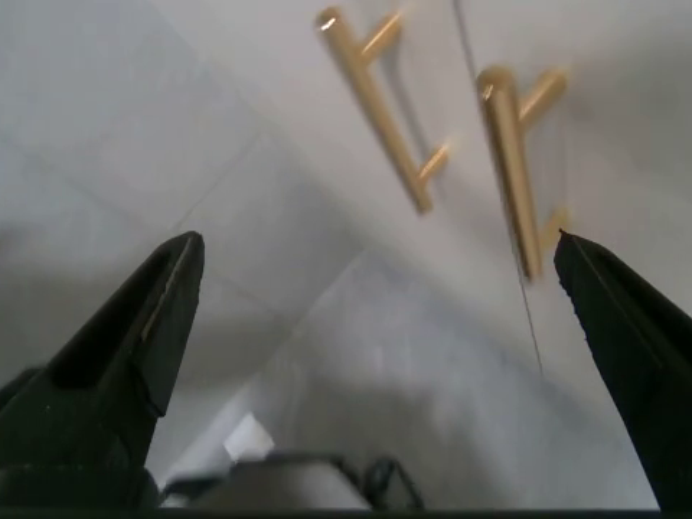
Question: How much farther into the scene does the spot at pixel (267, 382) lie than the spot at pixel (267, 287), in metres? Answer in a sentence.
Answer: Subtracting the depth of the spot at pixel (267, 287) from that of the spot at pixel (267, 382) gives 0.155 meters.

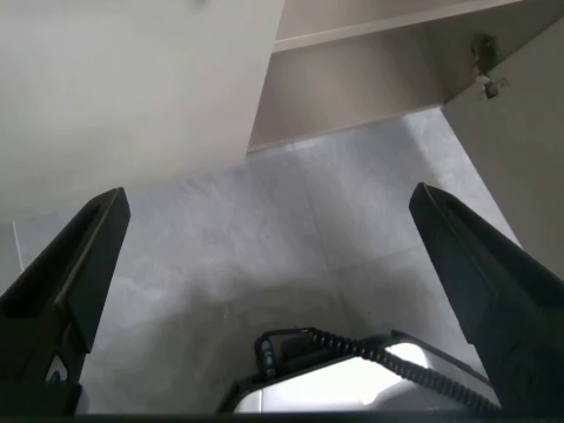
Question: How much farther into the scene does the spot at pixel (172, 200) lie than the spot at pixel (562, 48), in metres? Answer in a sentence.
Answer: Subtracting the depth of the spot at pixel (562, 48) from that of the spot at pixel (172, 200) gives 0.191 meters.

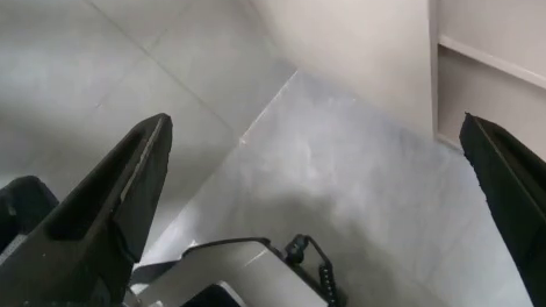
Question: How much farther into the scene does the spot at pixel (343, 207) lie than the spot at pixel (133, 115), in metres? Answer in a sentence.
Answer: Subtracting the depth of the spot at pixel (133, 115) from that of the spot at pixel (343, 207) gives 0.132 meters.

